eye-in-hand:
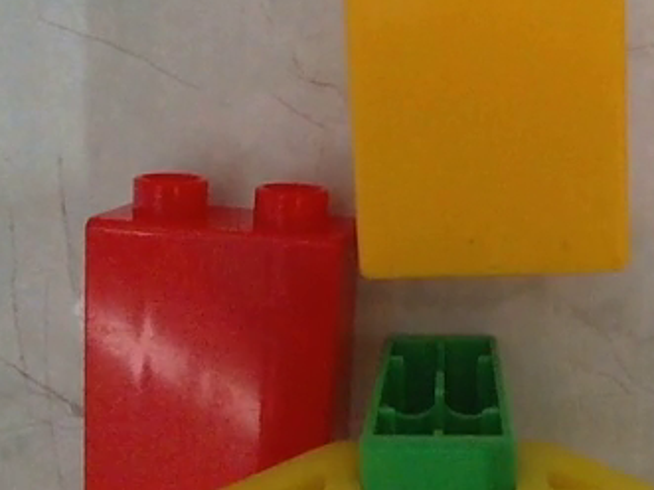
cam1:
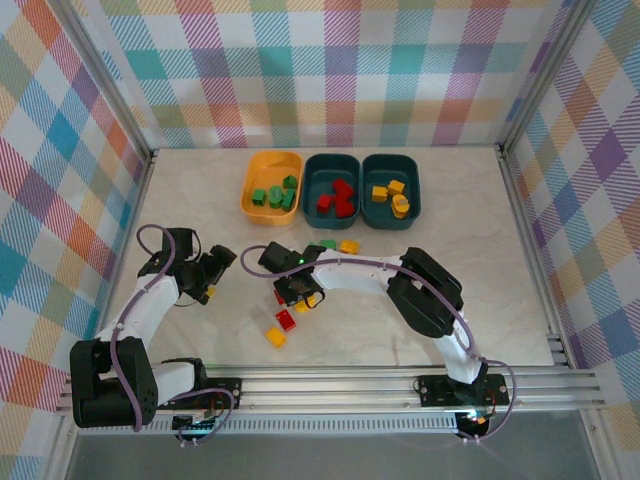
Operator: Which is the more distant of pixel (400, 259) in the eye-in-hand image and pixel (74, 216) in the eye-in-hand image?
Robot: pixel (74, 216) in the eye-in-hand image
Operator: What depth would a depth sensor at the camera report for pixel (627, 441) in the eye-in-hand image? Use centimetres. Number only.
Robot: 10.6
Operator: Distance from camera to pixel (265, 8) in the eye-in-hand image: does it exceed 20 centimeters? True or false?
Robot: False
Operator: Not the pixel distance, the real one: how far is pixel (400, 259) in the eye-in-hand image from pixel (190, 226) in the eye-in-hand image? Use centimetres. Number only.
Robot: 2.6
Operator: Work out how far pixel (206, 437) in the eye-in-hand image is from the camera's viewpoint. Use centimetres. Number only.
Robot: 10.0
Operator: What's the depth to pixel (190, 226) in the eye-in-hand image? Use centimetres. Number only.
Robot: 9.7
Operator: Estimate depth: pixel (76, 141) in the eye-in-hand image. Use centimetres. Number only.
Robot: 11.3
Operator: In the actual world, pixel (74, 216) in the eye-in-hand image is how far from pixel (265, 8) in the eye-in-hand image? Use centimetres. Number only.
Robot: 4.0
